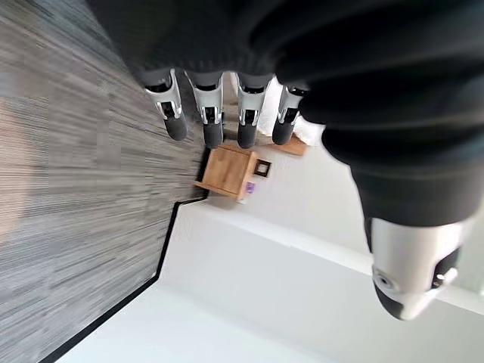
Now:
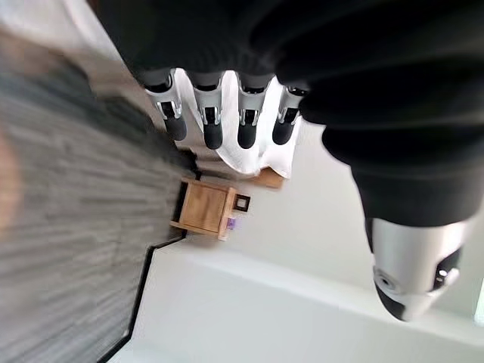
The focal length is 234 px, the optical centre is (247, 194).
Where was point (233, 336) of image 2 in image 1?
[247, 284]
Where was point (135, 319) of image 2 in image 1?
[162, 263]
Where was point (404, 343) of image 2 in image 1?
hidden
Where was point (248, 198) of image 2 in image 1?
[269, 164]
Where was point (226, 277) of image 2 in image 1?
[244, 233]
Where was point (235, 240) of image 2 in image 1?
[254, 203]
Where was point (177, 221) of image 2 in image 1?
[200, 181]
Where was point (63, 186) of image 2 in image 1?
[108, 135]
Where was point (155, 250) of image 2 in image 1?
[180, 206]
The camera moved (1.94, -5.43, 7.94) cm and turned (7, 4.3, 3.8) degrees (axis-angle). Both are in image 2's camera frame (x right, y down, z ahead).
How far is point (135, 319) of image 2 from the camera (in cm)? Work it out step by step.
Match in image 1: (162, 263)
Lens distortion: small
With the camera's turn undone = (162, 263) rotated by (-7, -4.3, -3.8) degrees = (143, 305)
Disparity in y = 305 - 319 = -14 px
Pixels from centre = 305 - 194 = 111 px
Depth = (focal length * move down - pixels from centre * move ahead) / disparity = (234 * (-5.43) - 111 * 7.94) / (-14) = (-1270.62 - 881.34) / (-14) = -2151.96 / (-14) = 153.7 cm
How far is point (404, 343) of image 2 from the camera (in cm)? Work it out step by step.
Match in image 1: hidden, so can't triangulate
Estimated depth ~ 131.9 cm
